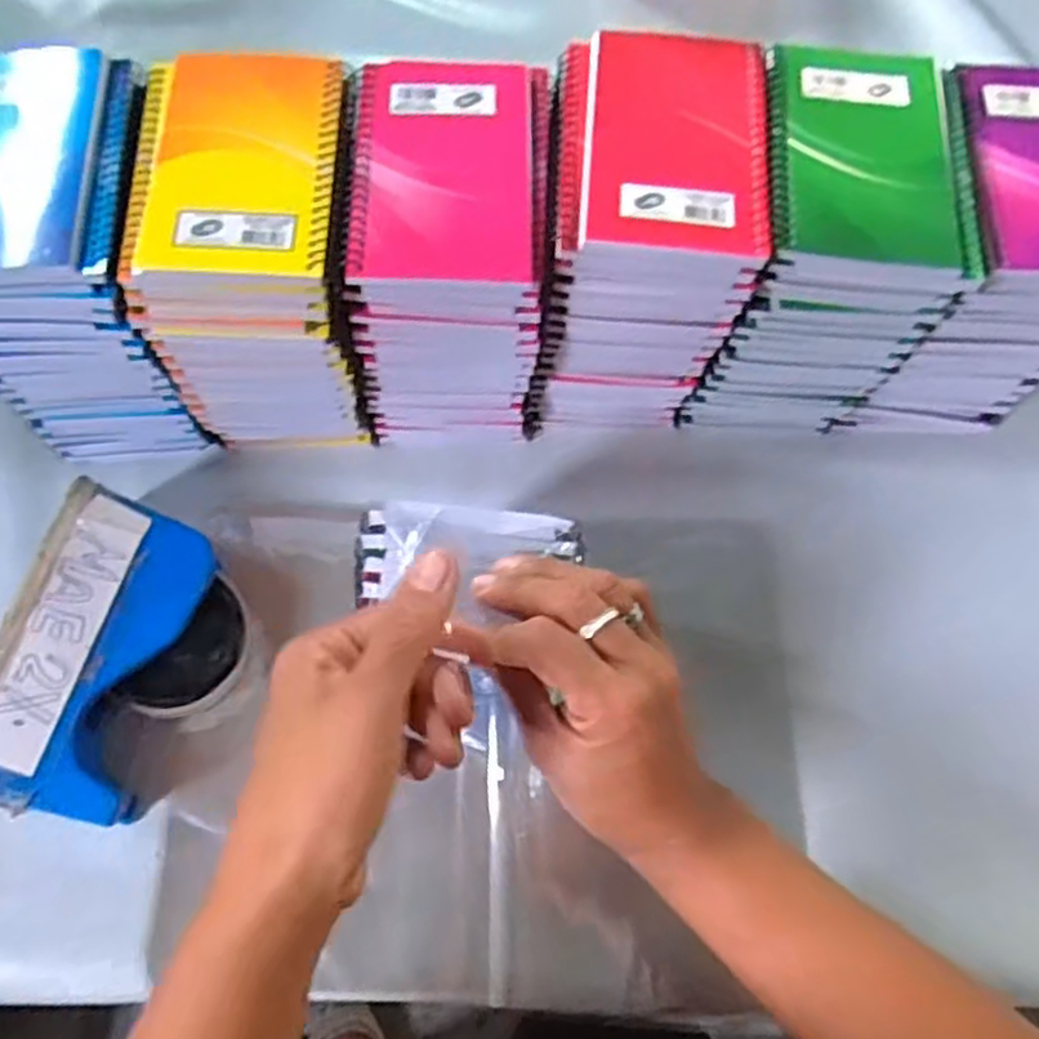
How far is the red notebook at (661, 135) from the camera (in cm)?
40.2
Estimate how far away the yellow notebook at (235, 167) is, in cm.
39.2
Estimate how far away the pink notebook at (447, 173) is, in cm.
40.5
